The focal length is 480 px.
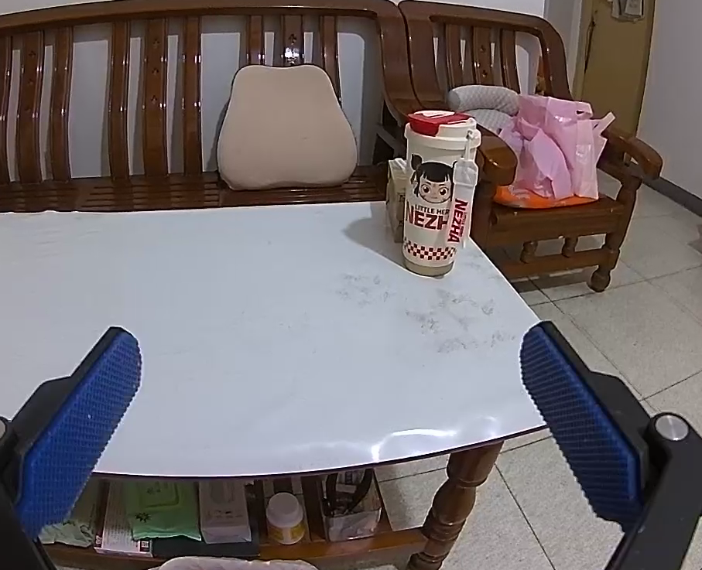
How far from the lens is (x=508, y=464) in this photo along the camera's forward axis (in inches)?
36.90

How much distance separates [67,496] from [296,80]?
57.64 inches

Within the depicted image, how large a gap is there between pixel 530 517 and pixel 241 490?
1.869 feet

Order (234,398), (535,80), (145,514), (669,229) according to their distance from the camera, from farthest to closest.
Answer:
(669,229) → (535,80) → (145,514) → (234,398)

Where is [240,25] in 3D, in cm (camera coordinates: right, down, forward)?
(-36.5, -84.2, 136.6)

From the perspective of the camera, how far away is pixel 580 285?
156.5cm

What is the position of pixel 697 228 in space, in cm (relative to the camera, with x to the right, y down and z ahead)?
(183.1, -20.4, 202.2)

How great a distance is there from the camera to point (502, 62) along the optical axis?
5.209 feet

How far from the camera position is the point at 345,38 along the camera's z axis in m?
1.466

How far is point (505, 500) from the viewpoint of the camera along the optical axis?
86.0cm

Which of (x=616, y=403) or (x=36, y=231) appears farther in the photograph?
(x=36, y=231)

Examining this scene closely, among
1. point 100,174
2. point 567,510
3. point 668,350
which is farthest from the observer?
point 100,174

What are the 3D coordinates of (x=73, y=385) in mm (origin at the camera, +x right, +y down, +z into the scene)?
(-59, 24, 89)

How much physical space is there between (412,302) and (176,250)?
0.318m

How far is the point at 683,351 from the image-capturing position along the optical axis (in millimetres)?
1236

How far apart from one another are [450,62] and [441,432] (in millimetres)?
1466

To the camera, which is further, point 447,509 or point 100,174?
point 100,174

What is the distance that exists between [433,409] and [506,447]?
68.2cm

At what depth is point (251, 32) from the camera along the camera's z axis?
4.500 ft

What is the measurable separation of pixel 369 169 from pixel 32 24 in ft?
4.212

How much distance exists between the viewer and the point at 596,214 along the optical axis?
1.298 m

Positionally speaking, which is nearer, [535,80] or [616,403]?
[616,403]

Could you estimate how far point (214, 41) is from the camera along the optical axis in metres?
1.374
